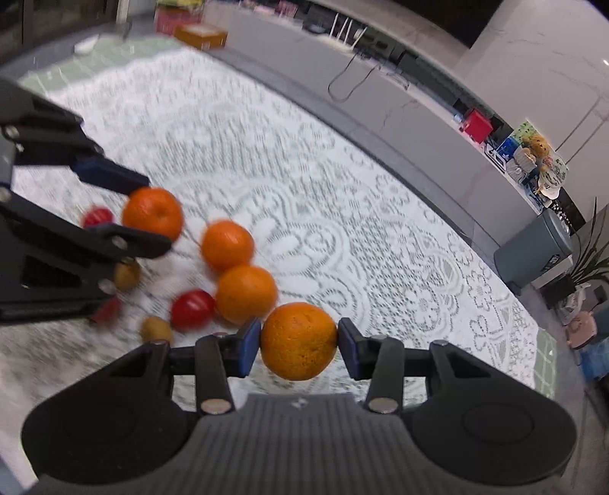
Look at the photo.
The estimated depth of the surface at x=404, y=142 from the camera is 131.4 cm.
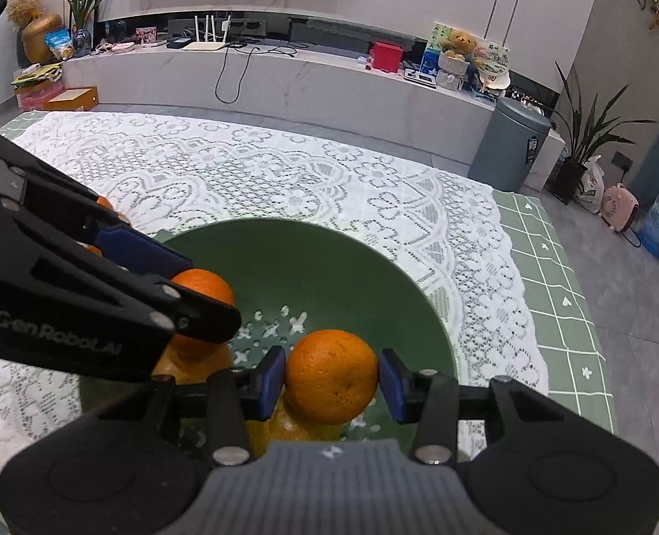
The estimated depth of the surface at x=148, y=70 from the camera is 139.1 cm.
